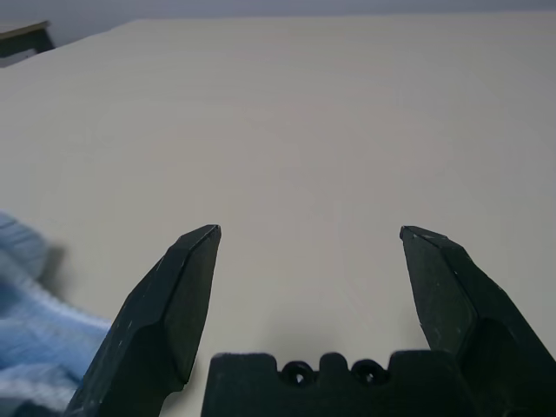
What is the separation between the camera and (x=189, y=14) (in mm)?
1011

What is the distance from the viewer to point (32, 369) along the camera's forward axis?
154mm

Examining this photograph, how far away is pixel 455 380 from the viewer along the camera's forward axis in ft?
0.20

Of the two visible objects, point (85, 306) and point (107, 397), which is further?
point (85, 306)

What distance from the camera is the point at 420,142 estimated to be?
1.143ft

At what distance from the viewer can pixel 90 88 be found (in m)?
0.57

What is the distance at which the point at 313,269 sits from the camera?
0.23 metres

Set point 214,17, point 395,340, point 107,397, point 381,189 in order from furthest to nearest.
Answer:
point 214,17, point 381,189, point 395,340, point 107,397

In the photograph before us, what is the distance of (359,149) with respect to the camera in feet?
1.13

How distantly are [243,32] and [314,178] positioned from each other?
25.66 inches

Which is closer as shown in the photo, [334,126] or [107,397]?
[107,397]

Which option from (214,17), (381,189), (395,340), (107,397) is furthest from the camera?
(214,17)

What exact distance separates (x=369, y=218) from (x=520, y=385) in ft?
0.64

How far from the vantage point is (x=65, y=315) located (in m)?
0.20

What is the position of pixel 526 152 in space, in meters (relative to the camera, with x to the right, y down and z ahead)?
(0.242, -0.054, 0.323)

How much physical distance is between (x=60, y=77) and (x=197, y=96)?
12.95 inches

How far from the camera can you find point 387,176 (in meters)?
0.30

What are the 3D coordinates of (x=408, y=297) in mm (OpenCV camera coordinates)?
(82, 54, 205)

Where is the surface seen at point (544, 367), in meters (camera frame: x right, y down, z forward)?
(0.054, 0.032, 0.067)

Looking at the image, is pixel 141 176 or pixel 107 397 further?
pixel 141 176

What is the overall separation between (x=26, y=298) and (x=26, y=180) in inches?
7.33

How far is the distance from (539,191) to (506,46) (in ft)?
1.51

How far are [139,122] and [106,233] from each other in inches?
8.58
